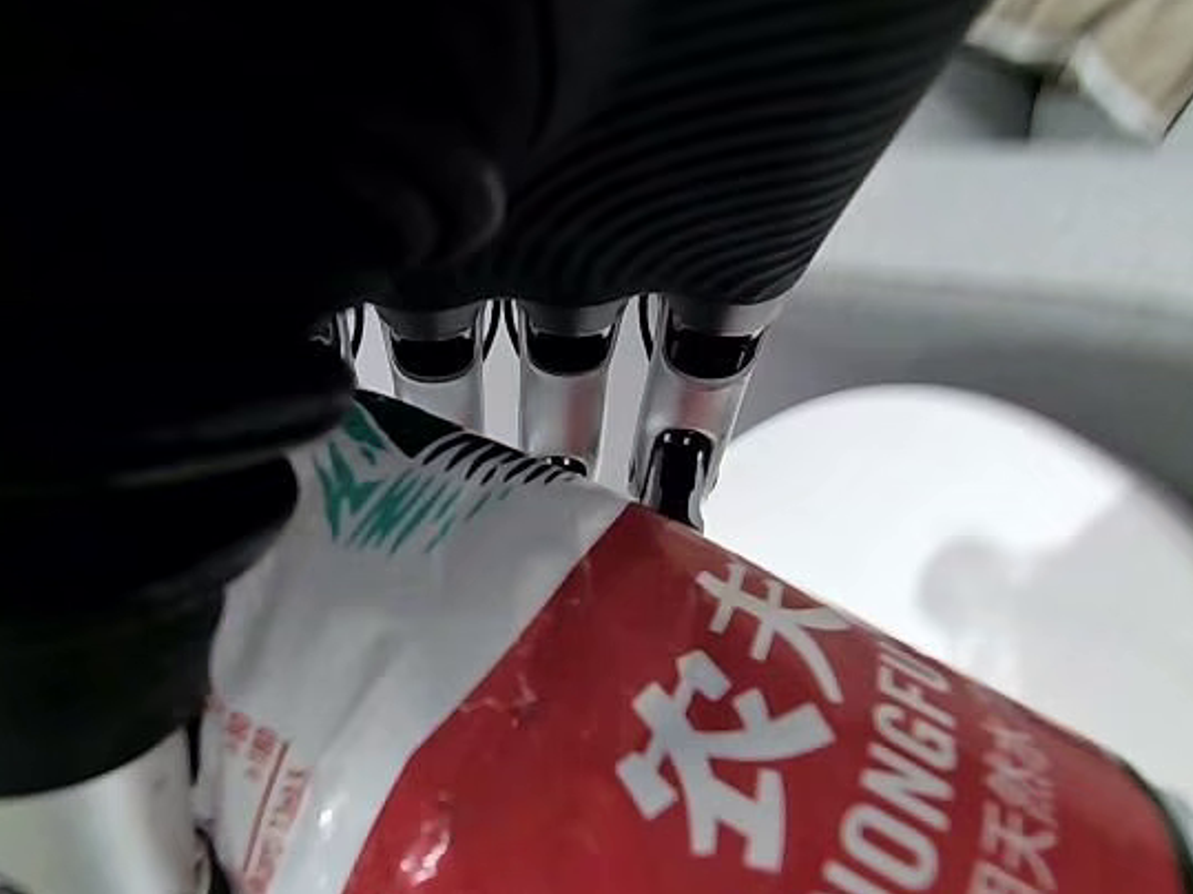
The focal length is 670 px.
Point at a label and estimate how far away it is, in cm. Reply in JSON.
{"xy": [711, 808], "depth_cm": 6.6}
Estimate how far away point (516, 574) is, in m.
0.08
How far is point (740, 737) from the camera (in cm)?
6.9
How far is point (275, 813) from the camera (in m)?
0.07
